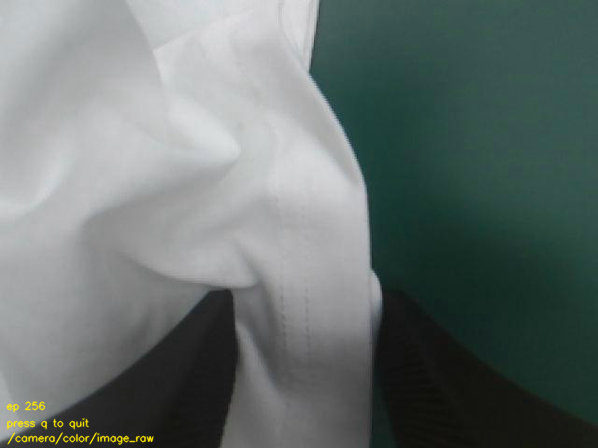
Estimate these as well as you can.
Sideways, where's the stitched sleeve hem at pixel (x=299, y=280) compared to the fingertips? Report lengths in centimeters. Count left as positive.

+0.1

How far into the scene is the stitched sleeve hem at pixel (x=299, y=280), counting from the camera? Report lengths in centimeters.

11.7

